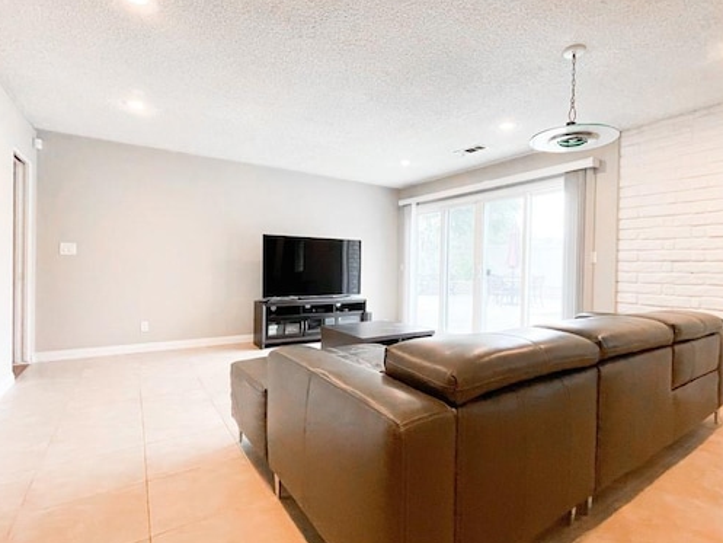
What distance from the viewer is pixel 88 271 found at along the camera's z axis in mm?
4551

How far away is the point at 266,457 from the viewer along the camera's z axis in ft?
6.20

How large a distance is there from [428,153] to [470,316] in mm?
2281

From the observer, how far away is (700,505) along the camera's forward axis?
1.58 metres

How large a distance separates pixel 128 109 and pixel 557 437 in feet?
13.4

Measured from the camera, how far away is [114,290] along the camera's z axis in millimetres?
4663

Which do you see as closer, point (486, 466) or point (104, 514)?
point (486, 466)

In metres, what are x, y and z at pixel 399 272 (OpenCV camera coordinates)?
(0.68, 0.02, 6.54)

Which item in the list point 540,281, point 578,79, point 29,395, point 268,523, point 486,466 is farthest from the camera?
point 540,281

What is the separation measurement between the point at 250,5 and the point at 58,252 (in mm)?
3661

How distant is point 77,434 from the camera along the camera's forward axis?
98.9 inches

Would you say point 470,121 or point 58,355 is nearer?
point 470,121

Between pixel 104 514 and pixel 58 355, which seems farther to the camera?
pixel 58 355

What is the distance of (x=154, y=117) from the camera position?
3770 mm

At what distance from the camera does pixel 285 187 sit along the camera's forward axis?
219 inches

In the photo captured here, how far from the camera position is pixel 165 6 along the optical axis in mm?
2130

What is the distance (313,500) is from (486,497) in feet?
2.00

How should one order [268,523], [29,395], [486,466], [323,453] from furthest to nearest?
[29,395] > [268,523] > [323,453] > [486,466]

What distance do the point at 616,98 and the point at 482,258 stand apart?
8.41ft

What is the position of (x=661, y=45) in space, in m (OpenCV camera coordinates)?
(1.79, -1.35, 2.15)

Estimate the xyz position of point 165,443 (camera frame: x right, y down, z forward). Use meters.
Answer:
(-1.11, 0.99, 2.37)

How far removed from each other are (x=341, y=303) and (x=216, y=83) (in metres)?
3.18

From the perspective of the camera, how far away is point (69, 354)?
14.6ft
